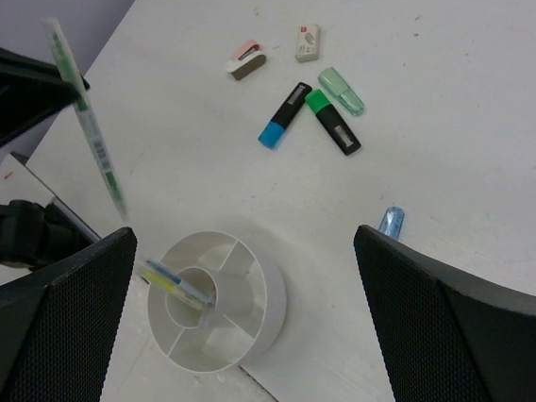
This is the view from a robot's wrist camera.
(1) How much approach distance remains between the fingertips and the dish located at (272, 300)? I need it in m.
Solution: 0.071 metres
(2) My fingers vs the yellow pen: how far apart, left to right? I need it in m.
Solution: 0.078 metres to the left
(3) Lateral shift needed to align the end effector with the dish? I need it in m.
Solution: 0.026 metres to the right
(4) What is the separation between the fingertips and the pale green cap? I need it in m.
Solution: 0.403 metres
